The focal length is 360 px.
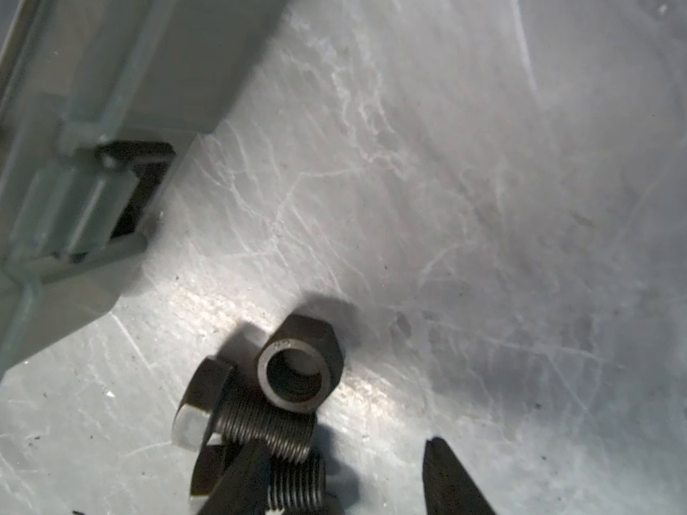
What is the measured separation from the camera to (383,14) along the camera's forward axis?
0.302 feet

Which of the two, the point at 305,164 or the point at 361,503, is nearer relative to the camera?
the point at 305,164

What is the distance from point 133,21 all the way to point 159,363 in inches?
4.17

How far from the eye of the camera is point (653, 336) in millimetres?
99

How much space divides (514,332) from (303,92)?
89 millimetres

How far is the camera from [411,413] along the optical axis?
11.7 centimetres

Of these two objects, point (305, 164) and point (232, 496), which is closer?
point (232, 496)

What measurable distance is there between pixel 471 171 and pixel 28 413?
0.186 meters

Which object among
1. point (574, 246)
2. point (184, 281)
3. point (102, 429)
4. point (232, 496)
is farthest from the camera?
point (102, 429)

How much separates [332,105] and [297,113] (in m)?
0.010

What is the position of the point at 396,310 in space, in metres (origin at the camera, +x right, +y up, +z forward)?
(0.016, -0.015, 0.110)

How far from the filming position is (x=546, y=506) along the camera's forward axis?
0.381ft

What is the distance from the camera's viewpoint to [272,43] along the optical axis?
97 millimetres

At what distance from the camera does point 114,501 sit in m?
0.148

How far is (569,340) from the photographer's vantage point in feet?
0.339

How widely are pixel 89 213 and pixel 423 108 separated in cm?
8.2

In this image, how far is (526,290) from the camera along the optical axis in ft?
0.335

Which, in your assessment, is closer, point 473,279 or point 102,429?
point 473,279

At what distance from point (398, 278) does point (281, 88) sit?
0.200 feet

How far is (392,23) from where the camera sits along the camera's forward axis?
92mm

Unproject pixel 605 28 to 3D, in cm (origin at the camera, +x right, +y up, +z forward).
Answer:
(6.3, 5.2, 8.5)

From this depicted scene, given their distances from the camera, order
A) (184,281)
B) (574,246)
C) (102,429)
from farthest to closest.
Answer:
(102,429), (184,281), (574,246)

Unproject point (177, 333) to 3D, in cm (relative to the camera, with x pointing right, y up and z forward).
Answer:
(-5.7, -2.5, 12.4)
